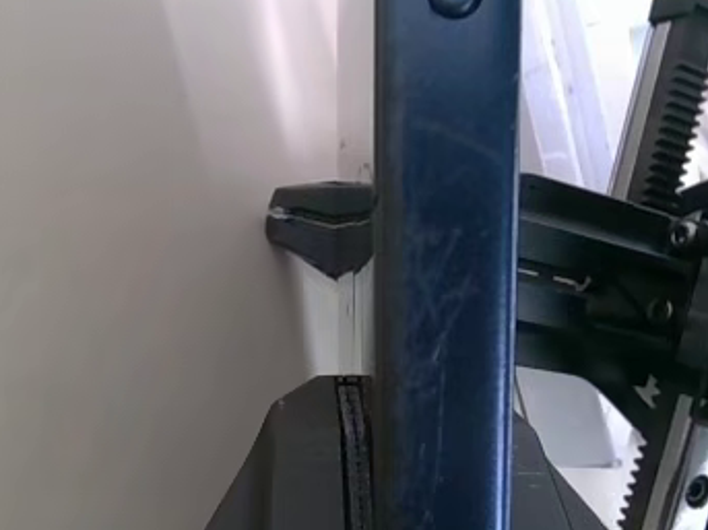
- Does the point at <533, 330> lie beyond 7 centimetres of the camera?
- yes
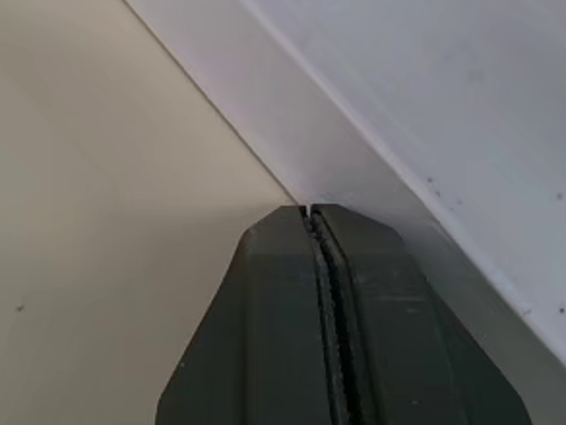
- Does the point at <35, 57> lie beyond 5 centimetres of the camera?
- yes
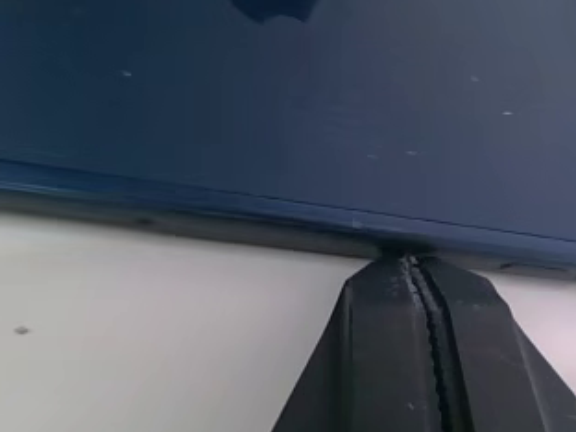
- Does the point at <523, 30> lie beyond 19 centimetres of the camera?
- no
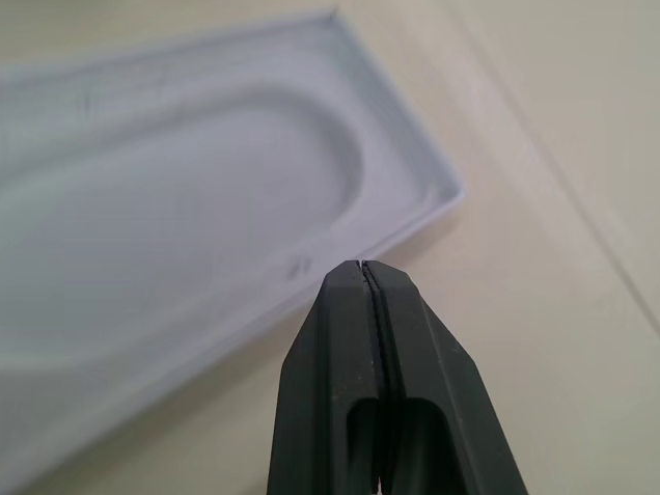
- Does the point at <266, 302> lie beyond 5.9 centimetres of the camera?
- yes
